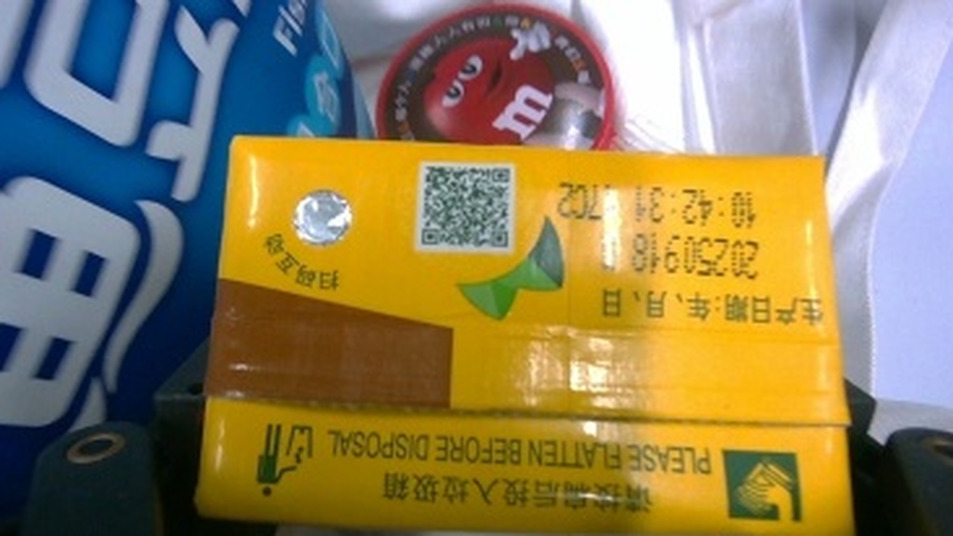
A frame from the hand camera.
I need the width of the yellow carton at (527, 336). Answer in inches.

1.8 inches.

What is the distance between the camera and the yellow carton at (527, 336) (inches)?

2.7 inches.

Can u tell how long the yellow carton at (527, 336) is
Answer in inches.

3.0 inches.

